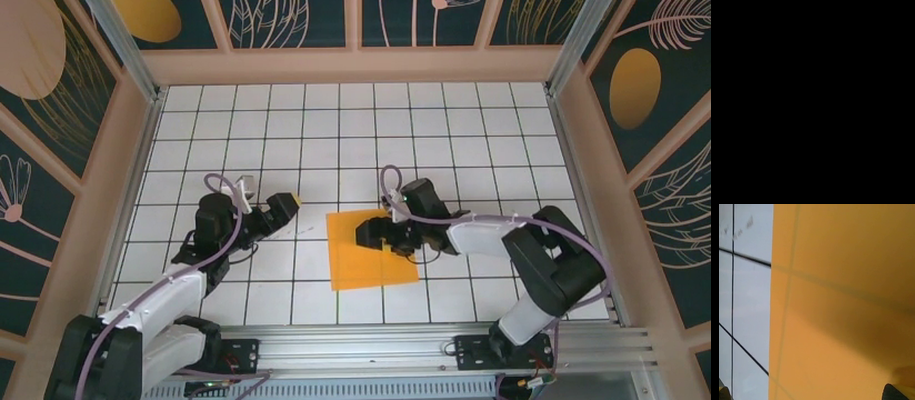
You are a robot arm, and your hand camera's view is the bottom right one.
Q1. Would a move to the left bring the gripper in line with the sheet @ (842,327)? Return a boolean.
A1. False

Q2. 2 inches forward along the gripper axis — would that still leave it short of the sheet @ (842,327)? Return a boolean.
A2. False

